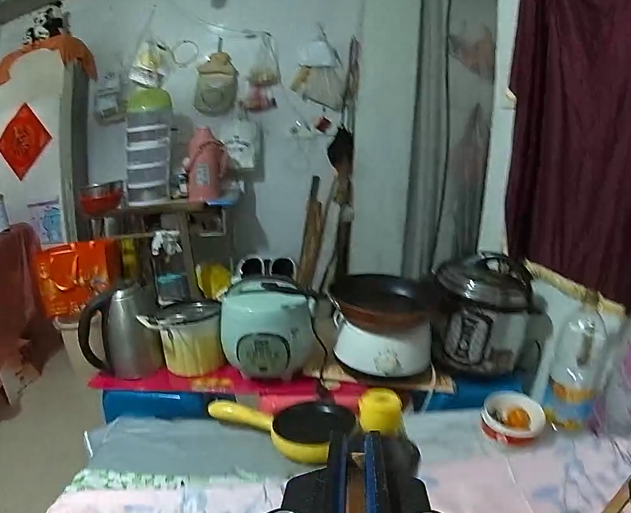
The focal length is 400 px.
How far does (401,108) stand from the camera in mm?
2053

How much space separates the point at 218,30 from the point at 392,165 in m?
1.29

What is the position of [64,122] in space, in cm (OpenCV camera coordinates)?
(-137.9, -81.0, 183.3)

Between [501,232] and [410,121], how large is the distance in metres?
1.19

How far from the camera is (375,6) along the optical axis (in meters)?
1.88

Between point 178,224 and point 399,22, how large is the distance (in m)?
1.57

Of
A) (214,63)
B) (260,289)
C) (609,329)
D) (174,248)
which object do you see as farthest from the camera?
(214,63)

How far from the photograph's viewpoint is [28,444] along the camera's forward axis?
118.9 centimetres

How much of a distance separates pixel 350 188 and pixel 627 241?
1760 mm

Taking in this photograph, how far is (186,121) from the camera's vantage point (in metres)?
2.16

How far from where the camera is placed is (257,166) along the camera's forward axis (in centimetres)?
227.8

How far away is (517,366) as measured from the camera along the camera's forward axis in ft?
2.91

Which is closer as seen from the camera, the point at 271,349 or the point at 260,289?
the point at 271,349

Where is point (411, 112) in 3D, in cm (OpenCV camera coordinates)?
(49.5, -80.4, 206.0)

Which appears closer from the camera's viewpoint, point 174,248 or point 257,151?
point 174,248

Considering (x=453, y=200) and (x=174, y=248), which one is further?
(x=453, y=200)

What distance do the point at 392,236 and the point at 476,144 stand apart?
740mm

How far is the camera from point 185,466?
1.905 ft

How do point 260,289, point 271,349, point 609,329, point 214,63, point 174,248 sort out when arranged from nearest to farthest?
point 609,329
point 271,349
point 260,289
point 174,248
point 214,63

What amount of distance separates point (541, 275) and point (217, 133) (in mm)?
1850

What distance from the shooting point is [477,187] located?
218.1cm

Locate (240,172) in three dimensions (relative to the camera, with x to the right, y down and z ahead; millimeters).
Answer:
(-419, -482, 2217)

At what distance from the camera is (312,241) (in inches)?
92.57
